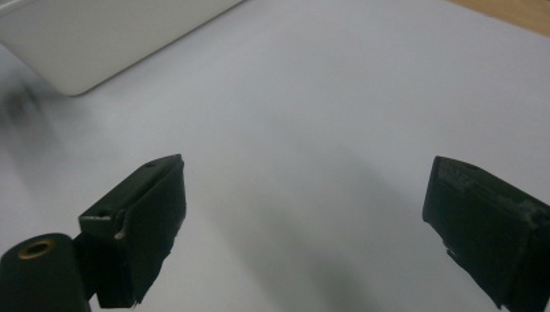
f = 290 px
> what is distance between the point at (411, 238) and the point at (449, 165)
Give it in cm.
approximately 12.7 centimeters
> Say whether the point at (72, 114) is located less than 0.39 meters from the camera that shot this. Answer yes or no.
yes
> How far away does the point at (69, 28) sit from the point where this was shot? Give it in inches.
approximately 9.5 inches
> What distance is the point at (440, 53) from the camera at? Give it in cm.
approximately 27.1 centimeters
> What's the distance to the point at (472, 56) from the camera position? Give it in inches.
approximately 10.5 inches
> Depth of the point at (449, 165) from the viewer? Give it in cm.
approximately 7.9 centimeters
